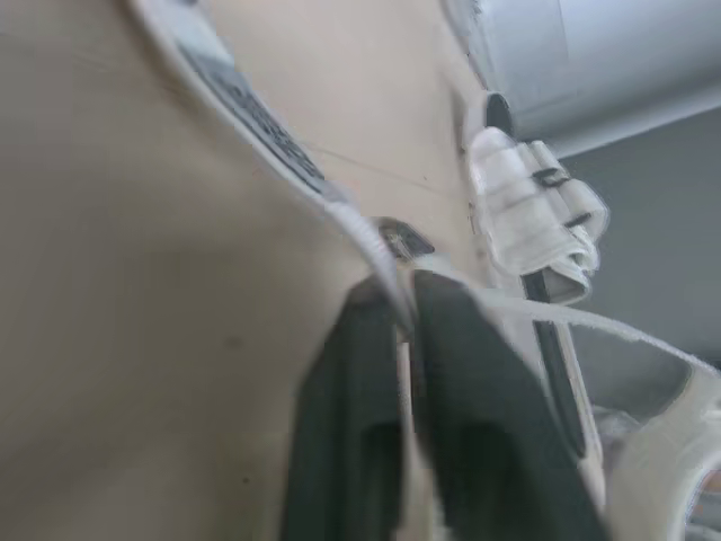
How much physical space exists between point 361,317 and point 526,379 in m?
0.028

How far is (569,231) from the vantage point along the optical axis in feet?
0.992

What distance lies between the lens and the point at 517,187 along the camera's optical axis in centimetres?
31.9

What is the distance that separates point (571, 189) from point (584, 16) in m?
0.779

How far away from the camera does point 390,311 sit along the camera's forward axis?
76mm

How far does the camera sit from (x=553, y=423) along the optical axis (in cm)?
6.1

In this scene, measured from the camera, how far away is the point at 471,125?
1.159 ft

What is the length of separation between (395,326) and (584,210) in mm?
264

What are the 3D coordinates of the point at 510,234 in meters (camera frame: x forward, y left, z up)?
(0.317, -0.106, 0.021)

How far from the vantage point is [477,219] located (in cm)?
33.6

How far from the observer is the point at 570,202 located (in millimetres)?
301

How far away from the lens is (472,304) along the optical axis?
7.5 cm

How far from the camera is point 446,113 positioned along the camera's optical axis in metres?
0.372

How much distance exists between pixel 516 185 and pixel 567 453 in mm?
287

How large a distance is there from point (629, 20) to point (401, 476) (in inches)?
43.86

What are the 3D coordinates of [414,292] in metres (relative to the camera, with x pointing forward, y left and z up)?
(0.080, -0.009, -0.005)

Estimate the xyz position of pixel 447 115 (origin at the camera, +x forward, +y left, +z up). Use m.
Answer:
(0.375, -0.072, 0.126)
